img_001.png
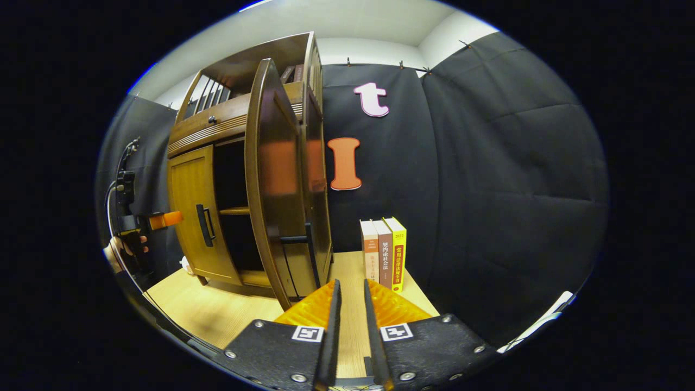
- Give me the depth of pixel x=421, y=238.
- 85.0 cm.
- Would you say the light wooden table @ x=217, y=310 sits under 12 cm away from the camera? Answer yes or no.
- No.
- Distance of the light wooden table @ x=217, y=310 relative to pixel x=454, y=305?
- 106.1 cm.
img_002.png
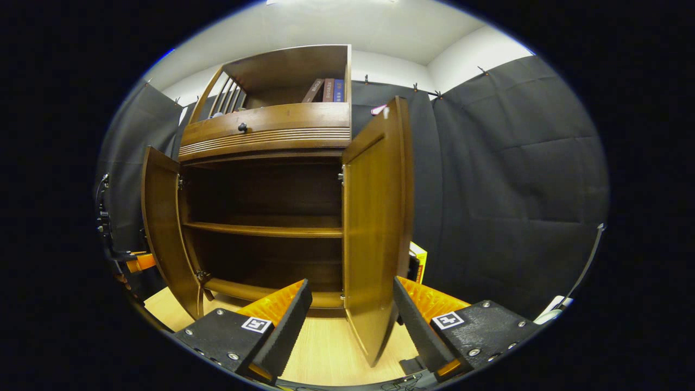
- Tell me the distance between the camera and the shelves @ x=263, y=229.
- 48.8 cm.
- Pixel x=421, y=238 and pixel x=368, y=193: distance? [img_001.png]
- 38.6 cm.
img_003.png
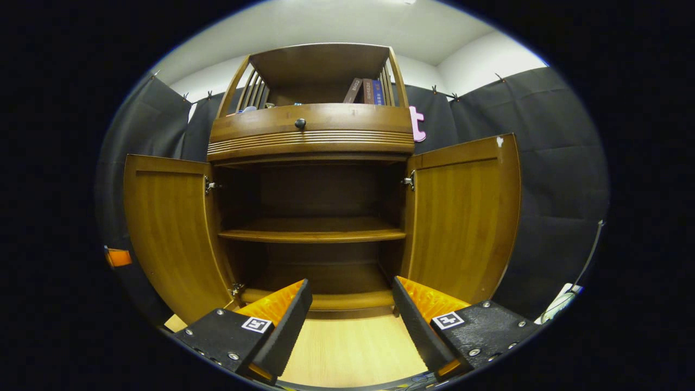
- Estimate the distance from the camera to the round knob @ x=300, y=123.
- 35.9 cm.
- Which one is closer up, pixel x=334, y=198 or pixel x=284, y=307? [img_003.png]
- Pixel x=284, y=307.
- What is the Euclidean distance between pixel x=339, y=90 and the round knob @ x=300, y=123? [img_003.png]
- 60.2 cm.
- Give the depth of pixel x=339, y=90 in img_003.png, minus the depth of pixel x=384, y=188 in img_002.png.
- 52.6 cm.
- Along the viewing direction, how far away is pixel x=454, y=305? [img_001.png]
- 70.5 cm.
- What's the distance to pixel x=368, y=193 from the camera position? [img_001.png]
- 78.8 cm.
